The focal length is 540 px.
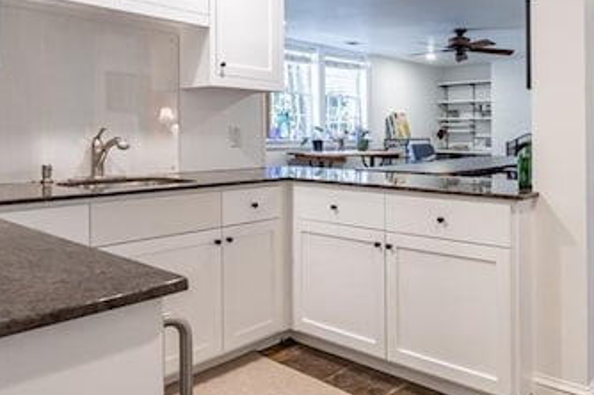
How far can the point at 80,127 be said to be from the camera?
2.83 metres

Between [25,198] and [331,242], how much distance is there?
127 centimetres

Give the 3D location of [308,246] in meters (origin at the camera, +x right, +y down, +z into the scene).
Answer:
(0.07, 0.24, 2.78)

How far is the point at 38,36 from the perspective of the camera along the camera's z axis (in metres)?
2.65

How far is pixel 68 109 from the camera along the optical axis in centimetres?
278

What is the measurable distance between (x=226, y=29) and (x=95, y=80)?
694 millimetres

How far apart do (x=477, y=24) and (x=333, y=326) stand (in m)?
4.70

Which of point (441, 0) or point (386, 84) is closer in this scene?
point (441, 0)

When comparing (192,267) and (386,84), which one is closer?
(192,267)

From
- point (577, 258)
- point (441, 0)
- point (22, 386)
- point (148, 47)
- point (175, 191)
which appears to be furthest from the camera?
point (441, 0)

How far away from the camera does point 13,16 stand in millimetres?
2571

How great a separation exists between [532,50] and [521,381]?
127 cm

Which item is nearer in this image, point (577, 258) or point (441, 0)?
point (577, 258)

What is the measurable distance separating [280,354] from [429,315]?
900 millimetres

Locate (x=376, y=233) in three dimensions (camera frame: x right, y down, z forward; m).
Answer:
(0.36, 0.16, 2.43)

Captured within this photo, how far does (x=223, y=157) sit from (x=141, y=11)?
3.33 ft

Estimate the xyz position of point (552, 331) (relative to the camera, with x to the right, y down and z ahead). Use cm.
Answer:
(99, 52, 203)

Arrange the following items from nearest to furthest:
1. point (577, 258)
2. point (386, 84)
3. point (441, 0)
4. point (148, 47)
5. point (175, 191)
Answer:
point (577, 258), point (175, 191), point (148, 47), point (441, 0), point (386, 84)

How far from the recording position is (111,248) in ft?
7.60

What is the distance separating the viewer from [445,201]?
2144mm

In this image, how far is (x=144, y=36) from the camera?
2.98 metres

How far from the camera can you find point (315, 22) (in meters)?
6.15

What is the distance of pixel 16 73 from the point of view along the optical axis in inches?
103
